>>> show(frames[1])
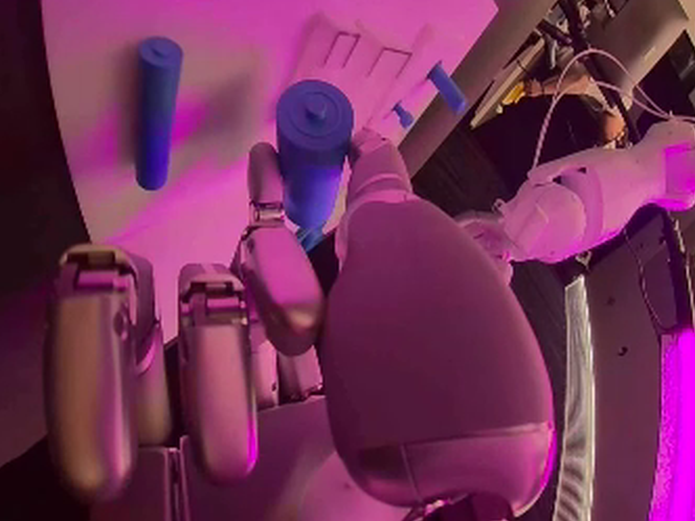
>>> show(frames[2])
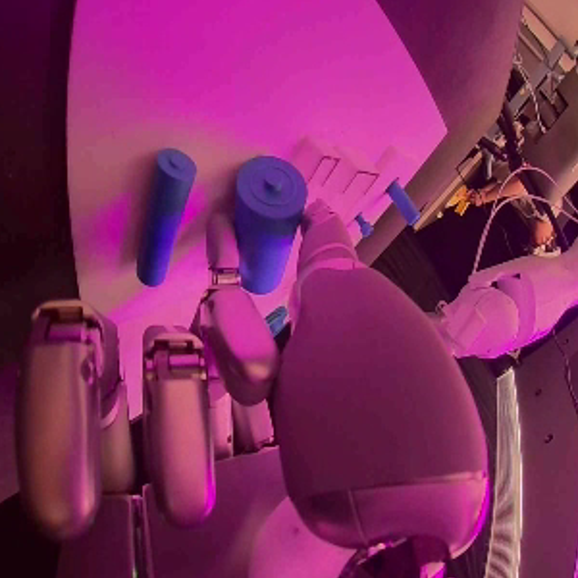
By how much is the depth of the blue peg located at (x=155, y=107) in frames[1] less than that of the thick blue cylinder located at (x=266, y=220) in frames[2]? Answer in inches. 1.2 inches.
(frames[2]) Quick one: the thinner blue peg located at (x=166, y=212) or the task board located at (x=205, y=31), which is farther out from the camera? The thinner blue peg.
